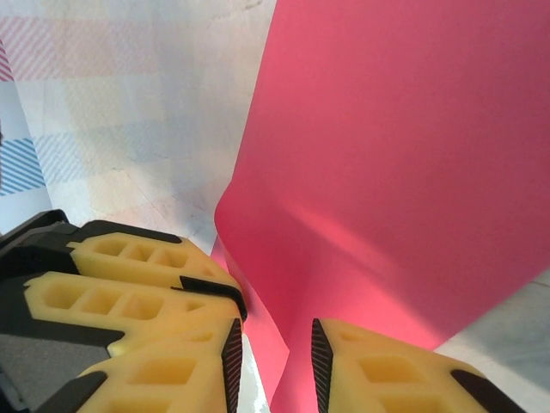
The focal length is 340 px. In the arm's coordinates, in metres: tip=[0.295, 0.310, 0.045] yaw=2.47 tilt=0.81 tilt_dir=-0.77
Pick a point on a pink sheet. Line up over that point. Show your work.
Pink sheet: at (382, 206)
Spot straight below the gripper: (349, 283)
Error right in the image: about 0.010 m
Error up in the image: about 0.031 m
Image right, in the arm's axes = (cos(yaw), sin(yaw)) = (cos(2.47), sin(2.47)) = (-0.783, 0.622)
Image up, in the arm's axes = (-sin(yaw), cos(yaw)) = (-0.622, -0.783)
Move = error right * image right + error up * image up = 0.010 * (-0.783, 0.622) + 0.031 * (-0.622, -0.783) = (-0.027, -0.018) m
Goal = tip + move = (0.295, 0.310) + (-0.027, -0.018) = (0.268, 0.292) m
Length of the move = sqrt((-0.027)^2 + (-0.018)^2) = 0.032 m
Already lined up (within 0.02 m)? 0.032 >= 0.02, so no
